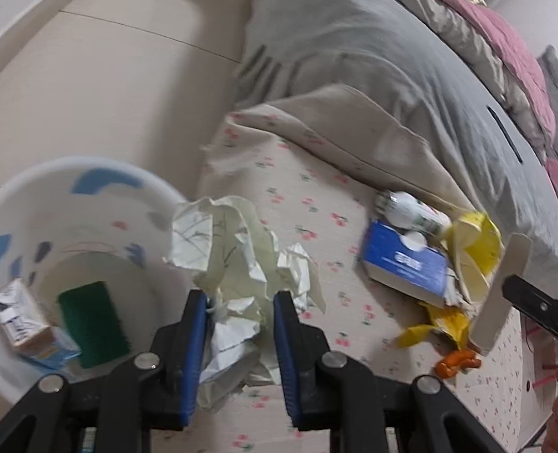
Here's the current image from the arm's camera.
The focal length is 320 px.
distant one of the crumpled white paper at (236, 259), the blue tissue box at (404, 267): The blue tissue box.
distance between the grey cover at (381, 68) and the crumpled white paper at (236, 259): 9.2 inches.
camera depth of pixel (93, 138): 20.4 inches.
